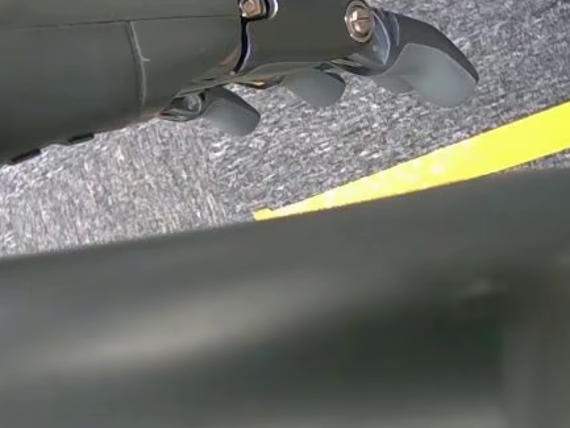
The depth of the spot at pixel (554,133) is 57.2 cm.
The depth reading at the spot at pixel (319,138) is 70.7 cm.
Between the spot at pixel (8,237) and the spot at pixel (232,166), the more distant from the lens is the spot at pixel (8,237).
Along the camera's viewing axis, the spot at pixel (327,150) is 70.3 cm out.
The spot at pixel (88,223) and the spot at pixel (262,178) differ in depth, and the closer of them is the spot at pixel (262,178).
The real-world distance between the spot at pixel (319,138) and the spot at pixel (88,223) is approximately 42.6 cm.
